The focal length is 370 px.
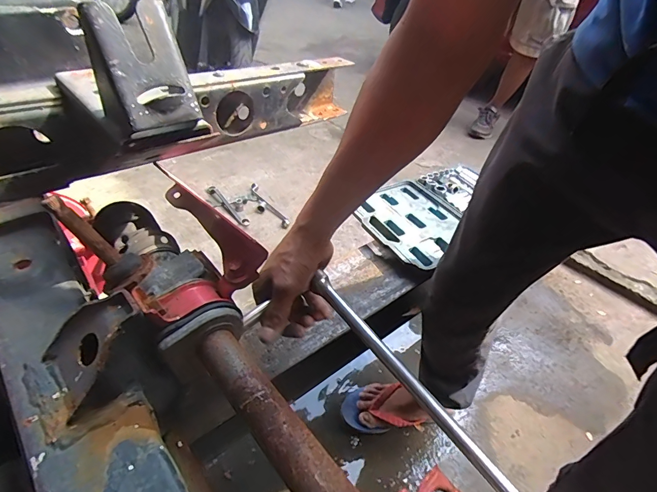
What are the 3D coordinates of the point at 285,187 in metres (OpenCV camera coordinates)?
(-0.158, -0.214, 1.368)

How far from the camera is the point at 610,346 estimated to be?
102.2 centimetres

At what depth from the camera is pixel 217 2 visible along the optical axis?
4.929 feet

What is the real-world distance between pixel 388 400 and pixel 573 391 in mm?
485

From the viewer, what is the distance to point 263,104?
1.731 ft

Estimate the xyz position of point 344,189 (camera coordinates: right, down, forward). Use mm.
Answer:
(17, -60, 396)

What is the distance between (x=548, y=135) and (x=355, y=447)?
0.701m

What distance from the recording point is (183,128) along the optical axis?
1.024ft

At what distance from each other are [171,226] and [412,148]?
95.3 cm

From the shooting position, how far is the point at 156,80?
28.9 cm

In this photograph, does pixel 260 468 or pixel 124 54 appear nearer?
pixel 124 54

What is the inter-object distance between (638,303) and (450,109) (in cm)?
116.2

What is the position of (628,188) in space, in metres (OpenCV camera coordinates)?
(0.316, -0.060, 0.390)

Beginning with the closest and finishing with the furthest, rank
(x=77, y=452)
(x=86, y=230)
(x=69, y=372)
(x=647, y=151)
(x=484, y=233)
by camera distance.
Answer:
(x=77, y=452)
(x=69, y=372)
(x=86, y=230)
(x=647, y=151)
(x=484, y=233)

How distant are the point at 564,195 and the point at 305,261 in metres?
0.308

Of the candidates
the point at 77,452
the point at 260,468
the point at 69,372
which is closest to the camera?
the point at 77,452

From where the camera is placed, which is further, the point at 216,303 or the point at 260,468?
the point at 260,468

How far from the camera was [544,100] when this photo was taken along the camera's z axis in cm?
43.4

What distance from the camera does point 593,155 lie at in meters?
0.404

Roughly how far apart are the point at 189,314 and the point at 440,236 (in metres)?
0.524

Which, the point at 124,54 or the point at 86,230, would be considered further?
the point at 86,230

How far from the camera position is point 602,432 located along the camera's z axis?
847 millimetres

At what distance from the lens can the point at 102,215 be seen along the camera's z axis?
0.442 meters
